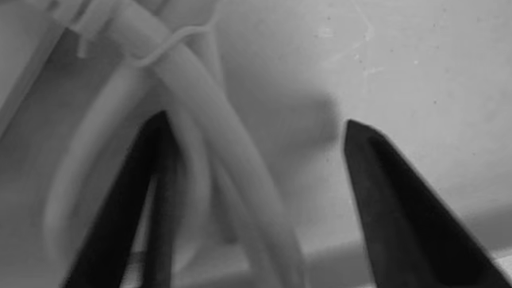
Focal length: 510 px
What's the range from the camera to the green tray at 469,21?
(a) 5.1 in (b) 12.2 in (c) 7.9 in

a

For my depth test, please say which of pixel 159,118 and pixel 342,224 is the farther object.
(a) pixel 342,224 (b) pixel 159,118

a

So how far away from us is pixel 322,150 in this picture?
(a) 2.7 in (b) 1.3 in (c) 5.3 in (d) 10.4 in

c

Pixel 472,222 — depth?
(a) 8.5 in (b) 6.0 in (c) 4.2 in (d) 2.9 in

b

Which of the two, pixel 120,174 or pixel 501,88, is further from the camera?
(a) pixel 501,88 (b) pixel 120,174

a

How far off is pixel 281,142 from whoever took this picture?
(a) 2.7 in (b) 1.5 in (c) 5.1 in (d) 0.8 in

c

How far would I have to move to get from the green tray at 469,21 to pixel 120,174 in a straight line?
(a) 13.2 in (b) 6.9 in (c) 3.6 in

c

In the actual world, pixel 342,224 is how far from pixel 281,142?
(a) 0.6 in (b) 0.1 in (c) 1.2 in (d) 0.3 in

c

